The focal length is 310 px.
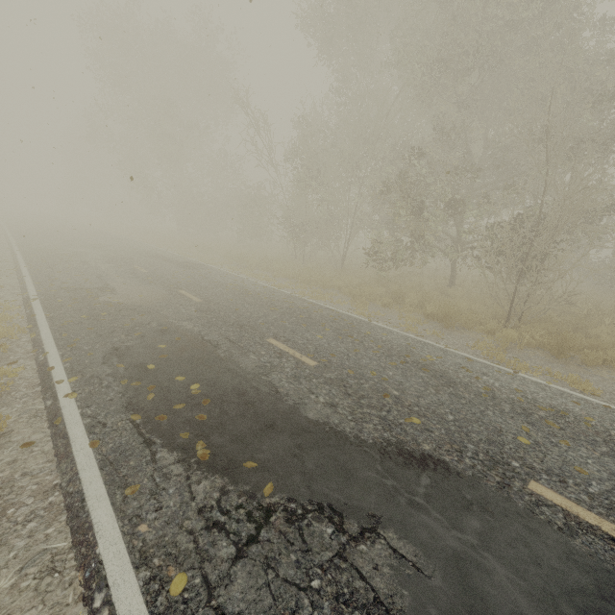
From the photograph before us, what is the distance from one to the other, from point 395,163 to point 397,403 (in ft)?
49.5

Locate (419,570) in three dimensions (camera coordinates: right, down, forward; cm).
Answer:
(92, 217, 254)

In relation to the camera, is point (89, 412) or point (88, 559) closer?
point (88, 559)

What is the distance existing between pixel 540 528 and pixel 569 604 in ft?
2.14

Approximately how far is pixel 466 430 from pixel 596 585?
1.91 meters

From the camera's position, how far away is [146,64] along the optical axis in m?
25.1

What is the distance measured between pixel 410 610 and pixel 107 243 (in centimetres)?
2364

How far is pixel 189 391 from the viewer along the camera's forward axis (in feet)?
15.6

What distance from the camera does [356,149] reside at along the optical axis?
54.3 feet

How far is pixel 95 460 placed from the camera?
344 centimetres

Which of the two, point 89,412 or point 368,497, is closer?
point 368,497

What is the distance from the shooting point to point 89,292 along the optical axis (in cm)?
935

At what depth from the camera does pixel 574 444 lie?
425 centimetres

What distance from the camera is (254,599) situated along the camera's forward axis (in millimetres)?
2295

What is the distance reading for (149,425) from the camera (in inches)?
158

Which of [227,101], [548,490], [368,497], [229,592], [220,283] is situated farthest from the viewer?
[227,101]

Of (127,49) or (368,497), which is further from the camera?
(127,49)

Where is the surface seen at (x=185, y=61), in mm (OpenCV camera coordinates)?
(-10043, -20285, 25406)

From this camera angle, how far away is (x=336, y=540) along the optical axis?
2730 mm

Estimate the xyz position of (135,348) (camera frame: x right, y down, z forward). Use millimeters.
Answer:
(-3375, 804, 6051)

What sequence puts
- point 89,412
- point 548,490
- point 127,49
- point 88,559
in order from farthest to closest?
1. point 127,49
2. point 89,412
3. point 548,490
4. point 88,559

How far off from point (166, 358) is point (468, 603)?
5.27 m
